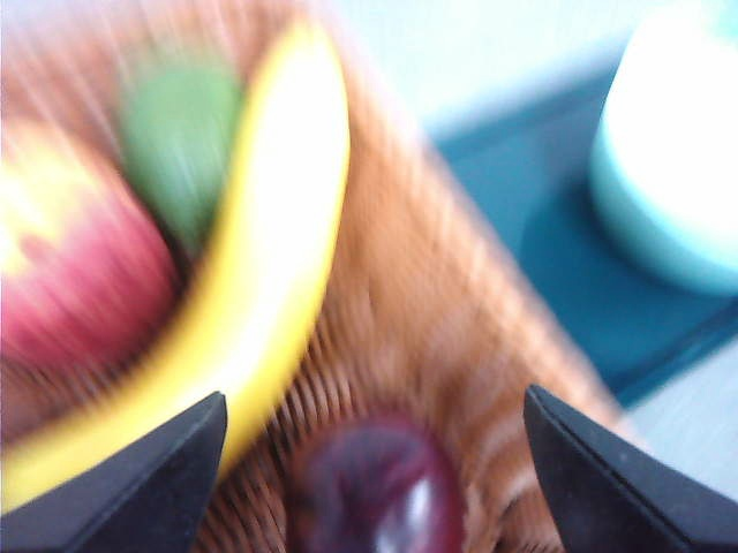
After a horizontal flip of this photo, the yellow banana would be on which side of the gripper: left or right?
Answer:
right
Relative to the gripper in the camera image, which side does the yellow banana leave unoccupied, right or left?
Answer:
right
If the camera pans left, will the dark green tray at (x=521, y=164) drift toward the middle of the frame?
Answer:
no
